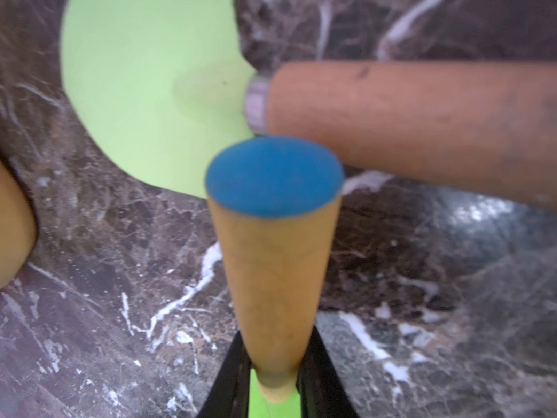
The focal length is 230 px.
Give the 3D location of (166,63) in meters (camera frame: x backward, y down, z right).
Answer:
(-0.082, -0.048, -0.040)

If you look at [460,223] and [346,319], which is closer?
[460,223]

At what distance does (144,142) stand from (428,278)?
0.412 ft

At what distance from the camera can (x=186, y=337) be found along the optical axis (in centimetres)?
14.7

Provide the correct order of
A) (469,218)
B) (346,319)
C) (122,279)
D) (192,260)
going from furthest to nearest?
1. (122,279)
2. (192,260)
3. (346,319)
4. (469,218)

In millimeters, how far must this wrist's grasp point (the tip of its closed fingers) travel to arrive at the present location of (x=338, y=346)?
33

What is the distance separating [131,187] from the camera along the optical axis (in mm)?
120

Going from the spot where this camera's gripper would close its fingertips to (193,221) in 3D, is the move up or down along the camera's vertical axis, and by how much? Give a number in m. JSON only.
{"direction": "up", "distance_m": 0.045}

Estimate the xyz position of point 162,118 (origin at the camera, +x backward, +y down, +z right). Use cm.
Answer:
(-9.2, -3.4, -4.7)

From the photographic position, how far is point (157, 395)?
0.188 metres

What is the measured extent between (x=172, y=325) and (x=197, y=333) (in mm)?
20

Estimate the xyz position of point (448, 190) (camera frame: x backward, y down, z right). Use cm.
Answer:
(-7.4, -0.5, 5.2)

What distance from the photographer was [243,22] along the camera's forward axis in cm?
7.7

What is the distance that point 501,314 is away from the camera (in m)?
0.080

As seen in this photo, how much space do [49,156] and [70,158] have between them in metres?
0.020

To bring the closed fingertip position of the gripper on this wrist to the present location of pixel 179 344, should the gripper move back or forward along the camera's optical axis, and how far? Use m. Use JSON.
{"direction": "forward", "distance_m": 0.057}

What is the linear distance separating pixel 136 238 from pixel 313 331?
4.31 inches

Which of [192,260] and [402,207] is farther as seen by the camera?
[192,260]

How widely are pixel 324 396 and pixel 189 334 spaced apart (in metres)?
0.110

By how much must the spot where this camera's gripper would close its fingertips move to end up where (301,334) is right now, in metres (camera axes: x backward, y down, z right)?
(0.028, -0.018, 0.010)

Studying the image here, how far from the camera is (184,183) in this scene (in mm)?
105

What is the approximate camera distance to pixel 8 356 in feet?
1.027

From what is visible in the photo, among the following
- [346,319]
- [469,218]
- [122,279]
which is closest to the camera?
[469,218]

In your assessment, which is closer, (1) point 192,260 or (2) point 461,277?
(2) point 461,277

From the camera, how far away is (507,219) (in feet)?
0.233

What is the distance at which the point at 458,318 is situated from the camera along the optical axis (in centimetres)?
8.5

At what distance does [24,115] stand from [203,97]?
13.3 cm
